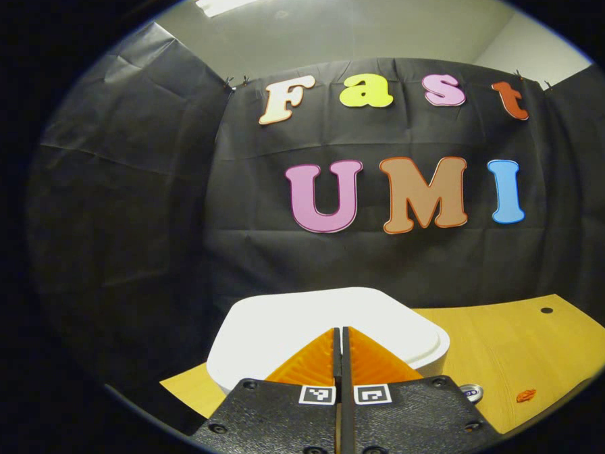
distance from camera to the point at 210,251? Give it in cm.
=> 93.1
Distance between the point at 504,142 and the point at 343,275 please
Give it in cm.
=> 88.1
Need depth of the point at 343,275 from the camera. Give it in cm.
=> 78.1
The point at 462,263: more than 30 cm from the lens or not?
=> yes
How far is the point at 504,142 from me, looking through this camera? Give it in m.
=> 0.468
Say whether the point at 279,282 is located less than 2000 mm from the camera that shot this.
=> yes
